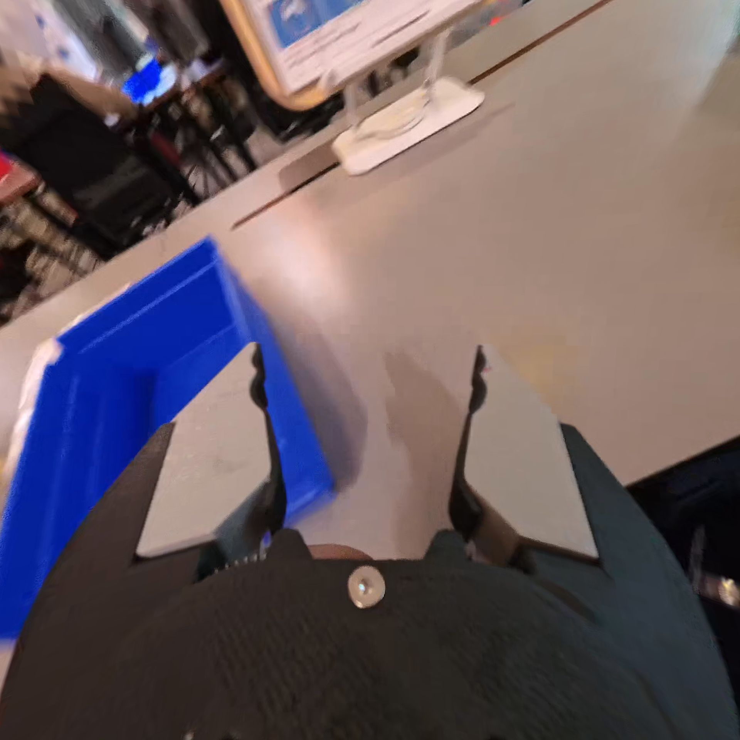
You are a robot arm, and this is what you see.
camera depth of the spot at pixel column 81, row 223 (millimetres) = 2063
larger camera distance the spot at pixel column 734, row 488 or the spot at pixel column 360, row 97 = spot at pixel column 360, row 97
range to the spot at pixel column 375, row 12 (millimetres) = 356
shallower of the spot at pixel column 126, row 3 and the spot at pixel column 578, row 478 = spot at pixel column 578, row 478
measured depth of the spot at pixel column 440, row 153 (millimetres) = 443
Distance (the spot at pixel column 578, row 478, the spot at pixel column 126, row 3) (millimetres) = 1975
